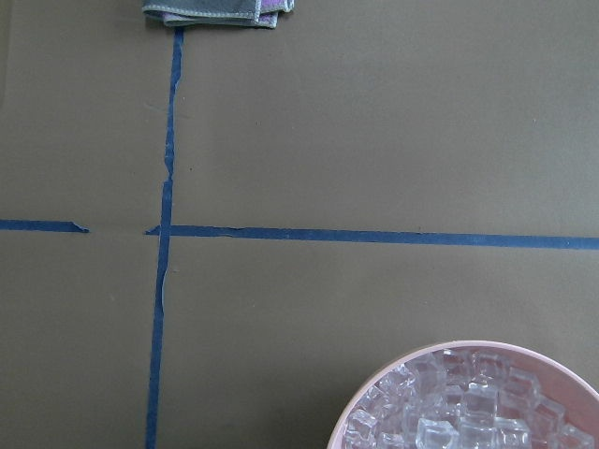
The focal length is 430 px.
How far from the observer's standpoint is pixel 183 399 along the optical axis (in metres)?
0.390

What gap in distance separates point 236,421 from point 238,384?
0.104ft

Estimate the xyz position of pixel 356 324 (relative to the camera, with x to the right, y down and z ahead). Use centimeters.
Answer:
(4.9, 8.9, 38.1)

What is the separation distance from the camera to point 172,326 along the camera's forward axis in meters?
0.396

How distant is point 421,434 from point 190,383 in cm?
20.2

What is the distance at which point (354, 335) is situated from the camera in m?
0.381

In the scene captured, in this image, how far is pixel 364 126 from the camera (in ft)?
1.292

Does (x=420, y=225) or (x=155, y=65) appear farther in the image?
(x=155, y=65)

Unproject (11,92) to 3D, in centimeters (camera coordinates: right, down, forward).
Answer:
(-28.7, -13.0, 42.8)

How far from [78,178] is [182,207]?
10.8 cm

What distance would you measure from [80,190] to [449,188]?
0.344 metres

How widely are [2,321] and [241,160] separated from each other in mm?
275

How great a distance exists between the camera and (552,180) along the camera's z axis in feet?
1.231

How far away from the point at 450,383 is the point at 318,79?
0.280m

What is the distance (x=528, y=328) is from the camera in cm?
36.8

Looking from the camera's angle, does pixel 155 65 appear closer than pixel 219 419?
No

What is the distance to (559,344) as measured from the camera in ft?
1.197

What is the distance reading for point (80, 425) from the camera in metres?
0.396

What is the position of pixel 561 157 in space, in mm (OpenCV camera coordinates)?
(227, -57, 376)

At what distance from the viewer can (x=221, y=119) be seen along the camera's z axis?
1.333 feet

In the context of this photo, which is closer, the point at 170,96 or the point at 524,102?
the point at 524,102
